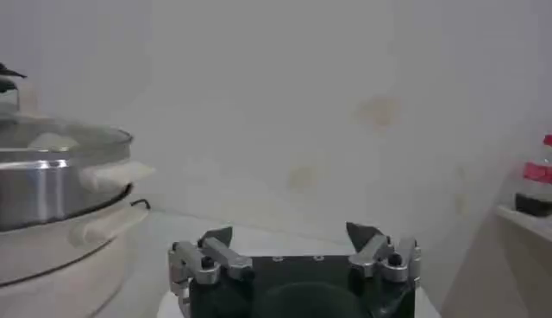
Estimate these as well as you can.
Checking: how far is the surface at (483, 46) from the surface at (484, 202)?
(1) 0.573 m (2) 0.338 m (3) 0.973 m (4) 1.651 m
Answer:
(2)
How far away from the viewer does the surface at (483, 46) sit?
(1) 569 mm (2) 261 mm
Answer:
(1)
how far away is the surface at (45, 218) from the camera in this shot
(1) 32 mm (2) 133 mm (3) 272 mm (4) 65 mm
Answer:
(3)
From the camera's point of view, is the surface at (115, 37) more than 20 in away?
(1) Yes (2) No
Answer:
(1)
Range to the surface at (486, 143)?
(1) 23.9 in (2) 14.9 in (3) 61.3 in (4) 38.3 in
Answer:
(1)
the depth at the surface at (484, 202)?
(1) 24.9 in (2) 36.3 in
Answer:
(1)
